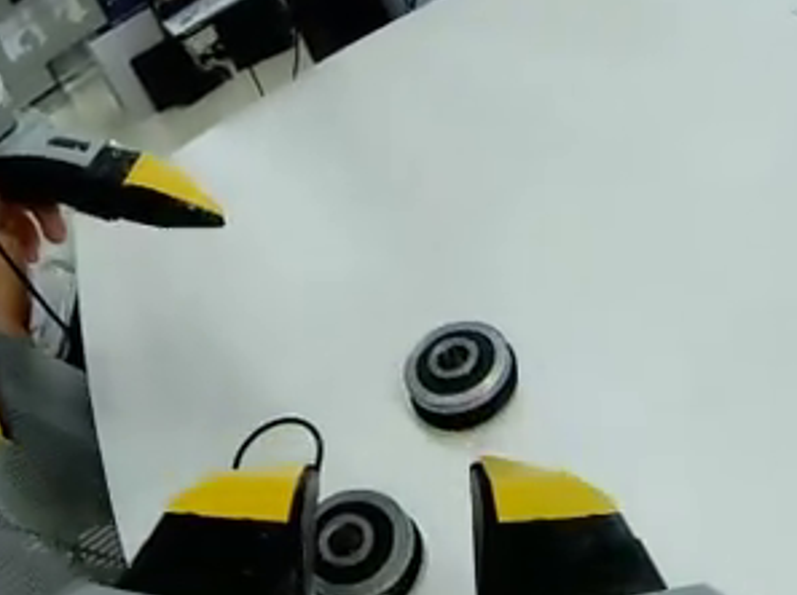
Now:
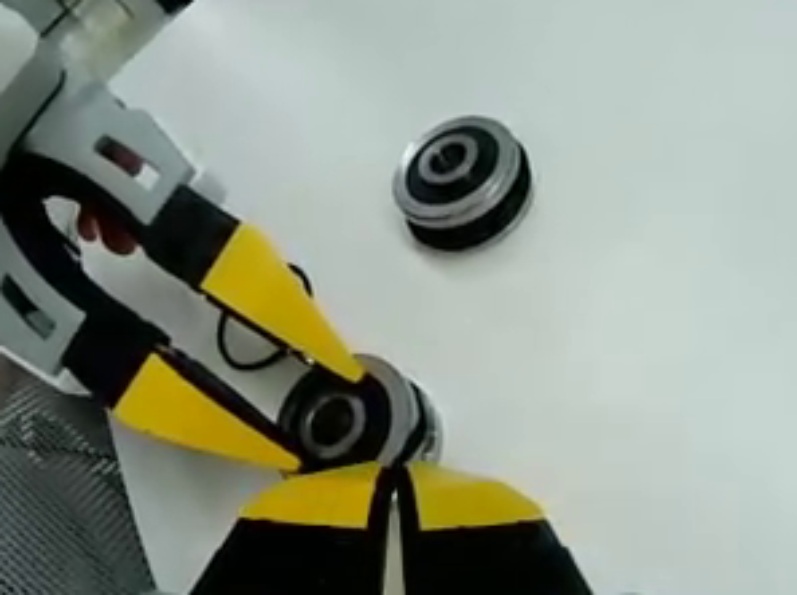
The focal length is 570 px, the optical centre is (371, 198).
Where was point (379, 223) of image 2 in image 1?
[389, 398]
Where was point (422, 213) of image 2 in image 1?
[428, 398]
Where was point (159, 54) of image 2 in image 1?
hidden
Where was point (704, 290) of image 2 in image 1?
[646, 474]
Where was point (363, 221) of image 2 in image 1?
[375, 395]
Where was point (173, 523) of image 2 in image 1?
out of view
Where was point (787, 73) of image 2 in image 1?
[736, 299]
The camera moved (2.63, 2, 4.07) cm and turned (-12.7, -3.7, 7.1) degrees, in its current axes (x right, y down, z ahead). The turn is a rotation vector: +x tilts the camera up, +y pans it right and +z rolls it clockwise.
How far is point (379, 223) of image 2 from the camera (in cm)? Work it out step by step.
Same point in image 1: (389, 398)
Lens distortion: too large to triangulate
Estimated depth ≈ 20.2 cm
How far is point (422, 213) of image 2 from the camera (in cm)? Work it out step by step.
Same point in image 1: (428, 398)
Lens distortion: too large to triangulate
Estimated depth ≈ 17.0 cm
